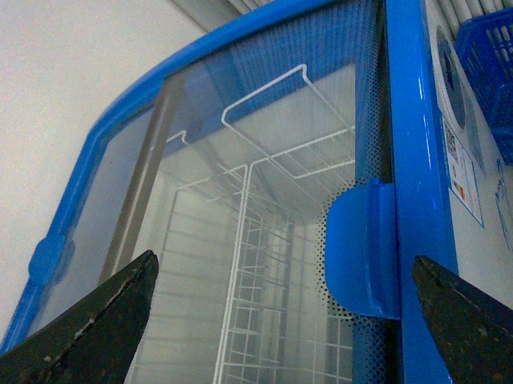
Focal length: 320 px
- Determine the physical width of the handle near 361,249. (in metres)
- 0.040 metres
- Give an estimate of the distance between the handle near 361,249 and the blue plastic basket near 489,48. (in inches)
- 36.1 inches
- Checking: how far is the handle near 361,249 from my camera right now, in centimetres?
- 17.6 centimetres
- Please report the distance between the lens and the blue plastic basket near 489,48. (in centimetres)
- 80.4 centimetres
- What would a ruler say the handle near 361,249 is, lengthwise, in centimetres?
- 7.7 centimetres
